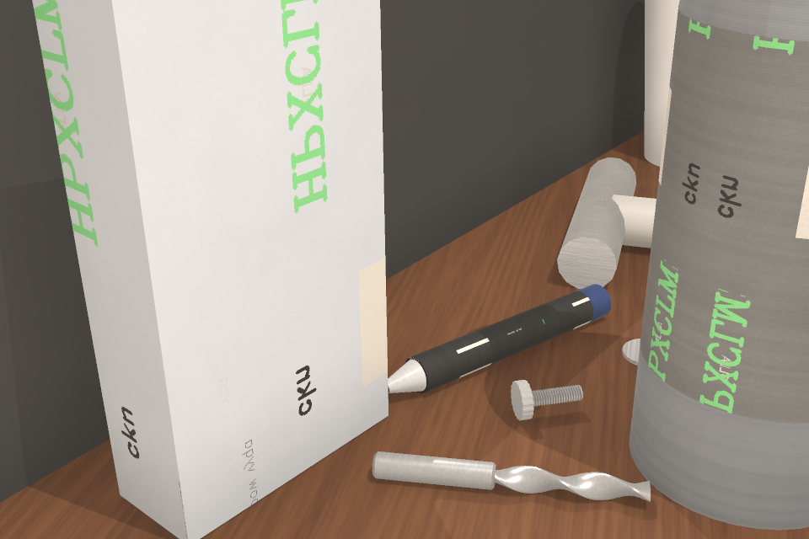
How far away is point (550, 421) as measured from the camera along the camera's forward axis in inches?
13.75

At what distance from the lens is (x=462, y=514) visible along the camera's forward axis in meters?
0.304

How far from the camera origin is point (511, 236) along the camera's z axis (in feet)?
1.630

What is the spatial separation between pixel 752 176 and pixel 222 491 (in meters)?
0.180

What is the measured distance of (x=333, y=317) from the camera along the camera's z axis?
312mm

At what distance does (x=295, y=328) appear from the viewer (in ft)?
0.984

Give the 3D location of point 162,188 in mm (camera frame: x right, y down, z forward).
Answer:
(-62, -21, 246)

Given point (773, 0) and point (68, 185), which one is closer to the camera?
point (773, 0)

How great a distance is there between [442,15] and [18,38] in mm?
209

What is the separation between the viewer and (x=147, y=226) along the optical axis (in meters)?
0.246

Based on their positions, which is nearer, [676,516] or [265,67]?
[265,67]

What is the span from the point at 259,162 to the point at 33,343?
3.99 inches

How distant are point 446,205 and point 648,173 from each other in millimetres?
162

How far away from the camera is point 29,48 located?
278 millimetres

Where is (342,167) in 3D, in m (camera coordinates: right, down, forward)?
(-0.019, -0.031, 0.295)

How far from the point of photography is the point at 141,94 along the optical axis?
0.233 m

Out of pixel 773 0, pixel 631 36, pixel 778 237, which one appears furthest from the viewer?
pixel 631 36

